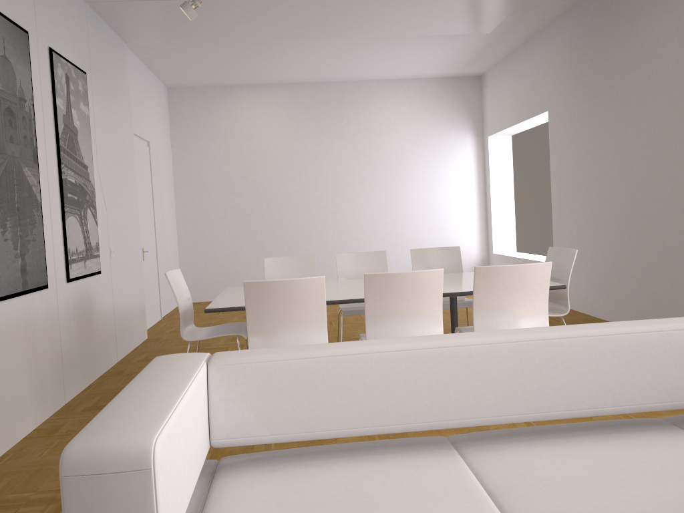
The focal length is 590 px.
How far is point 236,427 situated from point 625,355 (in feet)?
4.01

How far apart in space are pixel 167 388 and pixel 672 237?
495 cm

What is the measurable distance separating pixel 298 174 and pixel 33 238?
6.09 m

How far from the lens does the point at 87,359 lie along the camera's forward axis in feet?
15.9

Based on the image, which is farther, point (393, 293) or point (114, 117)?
point (114, 117)

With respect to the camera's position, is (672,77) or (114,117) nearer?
(672,77)

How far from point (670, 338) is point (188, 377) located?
4.88 feet

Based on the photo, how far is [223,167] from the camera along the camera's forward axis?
9.68 metres

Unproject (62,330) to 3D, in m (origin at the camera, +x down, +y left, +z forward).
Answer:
(0.64, 2.07, 4.39)

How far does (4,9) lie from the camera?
3.77m

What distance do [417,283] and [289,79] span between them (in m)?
6.72

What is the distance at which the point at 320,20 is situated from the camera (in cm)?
618

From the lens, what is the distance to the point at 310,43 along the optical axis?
7.58m

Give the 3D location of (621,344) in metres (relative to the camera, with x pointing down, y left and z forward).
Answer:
(0.32, -0.88, 1.87)

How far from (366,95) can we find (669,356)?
333 inches

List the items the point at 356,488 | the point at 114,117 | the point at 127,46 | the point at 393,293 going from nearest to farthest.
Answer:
the point at 356,488, the point at 393,293, the point at 114,117, the point at 127,46

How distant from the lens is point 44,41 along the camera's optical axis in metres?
4.37

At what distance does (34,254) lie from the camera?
13.0 ft

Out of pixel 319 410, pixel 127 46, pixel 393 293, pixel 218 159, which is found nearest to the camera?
pixel 319 410

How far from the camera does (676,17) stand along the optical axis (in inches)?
194

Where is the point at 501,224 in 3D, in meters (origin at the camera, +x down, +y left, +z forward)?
(-0.33, -2.66, 9.85)

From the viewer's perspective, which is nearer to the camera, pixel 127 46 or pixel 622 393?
pixel 622 393

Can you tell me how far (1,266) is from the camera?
3498 mm
